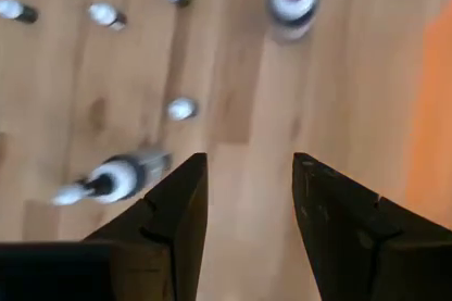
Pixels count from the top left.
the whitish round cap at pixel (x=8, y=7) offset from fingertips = 207 mm to the left, 28 mm up and 241 mm forward
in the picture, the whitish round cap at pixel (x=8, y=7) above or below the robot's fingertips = above
